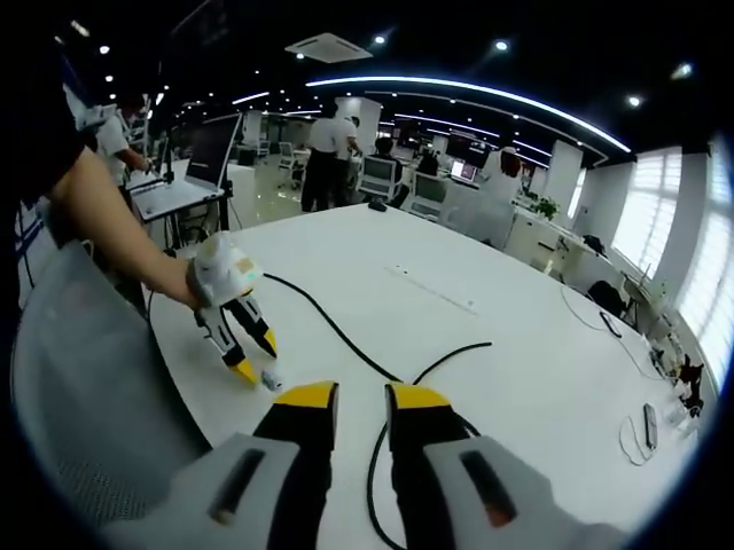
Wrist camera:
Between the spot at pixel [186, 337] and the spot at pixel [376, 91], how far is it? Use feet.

20.2 ft

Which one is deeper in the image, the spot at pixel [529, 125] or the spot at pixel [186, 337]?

the spot at pixel [529, 125]

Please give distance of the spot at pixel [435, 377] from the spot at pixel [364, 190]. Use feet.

9.6 ft

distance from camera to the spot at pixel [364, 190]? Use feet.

9.8 ft

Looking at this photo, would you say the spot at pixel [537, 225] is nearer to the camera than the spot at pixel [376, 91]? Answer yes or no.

yes

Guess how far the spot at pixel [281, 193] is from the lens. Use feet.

13.2 ft

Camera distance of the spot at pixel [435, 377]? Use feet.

1.2 ft

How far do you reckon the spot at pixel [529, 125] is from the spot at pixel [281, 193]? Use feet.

17.2 ft

